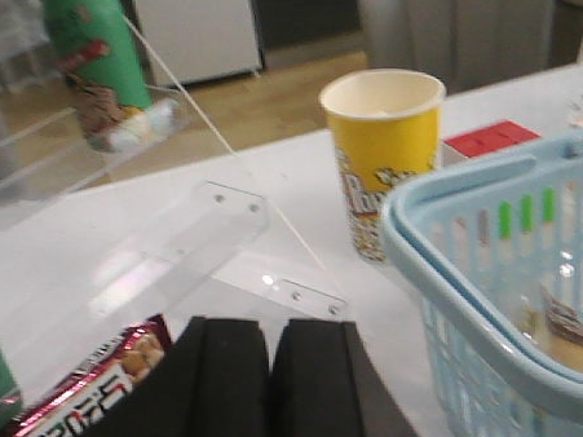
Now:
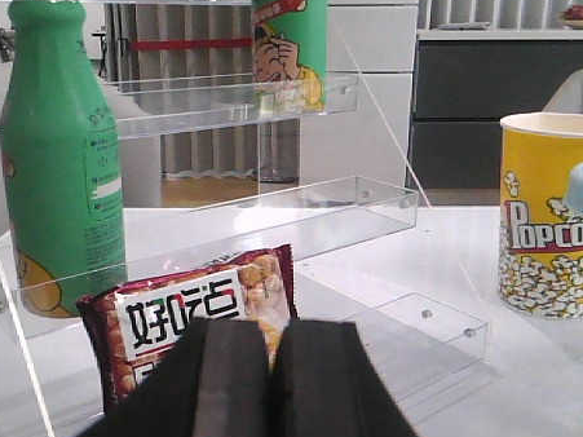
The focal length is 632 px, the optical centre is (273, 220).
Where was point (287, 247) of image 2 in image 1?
[159, 318]
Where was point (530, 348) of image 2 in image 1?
[383, 300]
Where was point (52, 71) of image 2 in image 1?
out of view
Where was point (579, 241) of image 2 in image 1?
hidden
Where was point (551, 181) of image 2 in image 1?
[374, 156]
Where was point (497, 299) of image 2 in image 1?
[353, 251]
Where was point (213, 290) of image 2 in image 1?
[104, 392]
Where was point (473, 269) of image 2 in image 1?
[328, 216]
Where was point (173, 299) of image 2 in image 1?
[70, 417]
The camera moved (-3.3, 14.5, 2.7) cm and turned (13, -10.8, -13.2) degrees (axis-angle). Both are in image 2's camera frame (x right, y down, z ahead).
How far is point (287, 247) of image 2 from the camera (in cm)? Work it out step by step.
Same point in image 1: (159, 318)
Lens distortion: small
Without the rotation = (159, 318) rotated by (-13, 10.8, 13.2) degrees = (239, 452)
Shift in y = 452 − 247 = 205 px
Pixels from centre = 452 − 220 = 232 px
Depth = (focal length × move down − pixels from centre × move ahead) ÷ shift = (632 × 14.5 − 232 × 2.7) ÷ 205 = (9164 − 626.4) ÷ 205 = 8537.6 ÷ 205 = 41.6 cm
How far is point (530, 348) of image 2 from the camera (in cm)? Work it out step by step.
Same point in image 1: (383, 300)
Lens distortion: small
Without the rotation = (383, 300) rotated by (-13, 10.8, 13.2) degrees = (480, 501)
Shift in y = 501 − 348 = 153 px
Pixels from centre = 501 − 220 = 281 px
Depth = (focal length × move down − pixels from centre × move ahead) ÷ shift = (632 × 14.5 − 281 × 2.7) ÷ 153 = (9164 − 758.7) ÷ 153 = 8405.3 ÷ 153 = 54.9 cm
